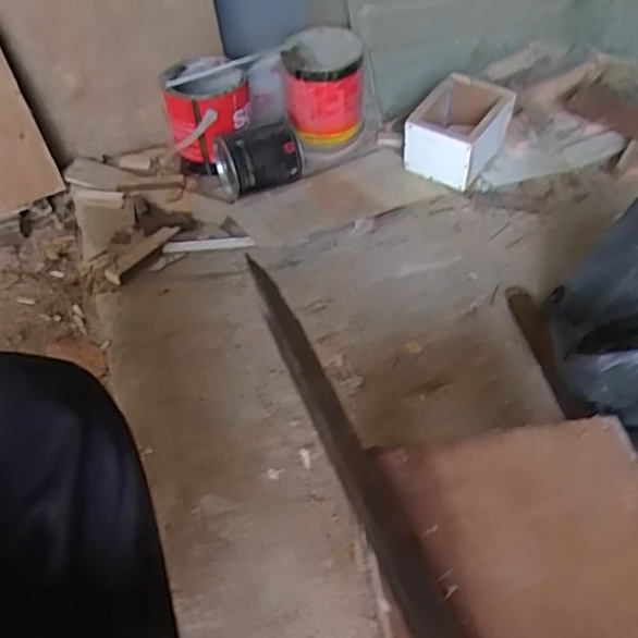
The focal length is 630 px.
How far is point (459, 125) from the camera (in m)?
1.033
